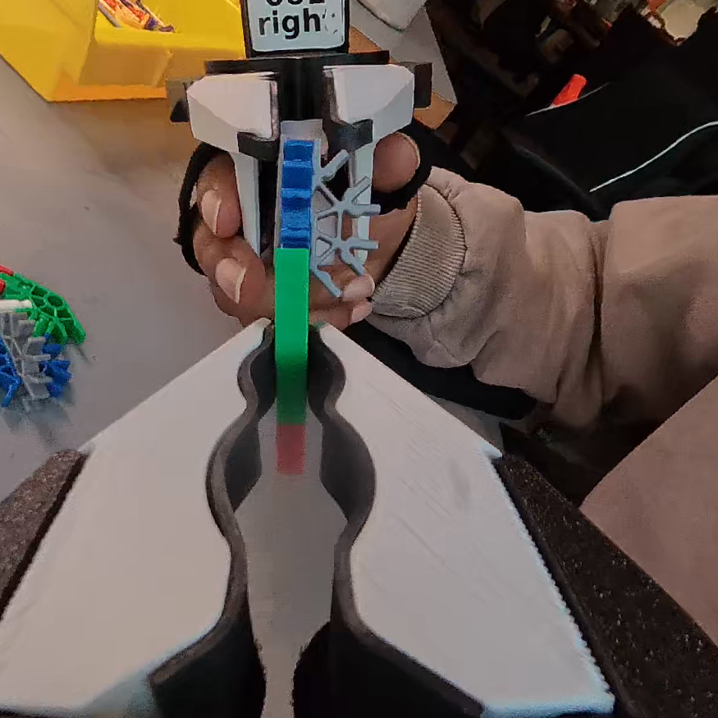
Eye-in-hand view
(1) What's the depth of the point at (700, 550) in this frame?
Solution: 294 millimeters.
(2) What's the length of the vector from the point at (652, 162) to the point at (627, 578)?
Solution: 1351 millimeters.
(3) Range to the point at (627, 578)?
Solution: 79 millimeters.
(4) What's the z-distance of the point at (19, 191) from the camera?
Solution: 302 millimeters.
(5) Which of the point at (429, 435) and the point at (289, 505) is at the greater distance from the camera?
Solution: The point at (289, 505).
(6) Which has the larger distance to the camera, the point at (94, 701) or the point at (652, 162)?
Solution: The point at (652, 162).
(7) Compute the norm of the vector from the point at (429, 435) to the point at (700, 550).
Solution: 246 millimeters.
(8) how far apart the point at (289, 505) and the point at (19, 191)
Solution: 193 millimeters.
